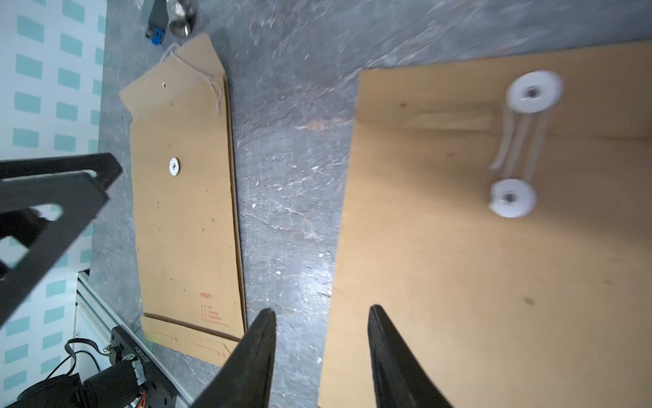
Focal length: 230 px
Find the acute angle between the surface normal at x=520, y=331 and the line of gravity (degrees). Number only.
1
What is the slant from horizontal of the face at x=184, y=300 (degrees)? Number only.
1
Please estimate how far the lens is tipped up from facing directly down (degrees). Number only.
27
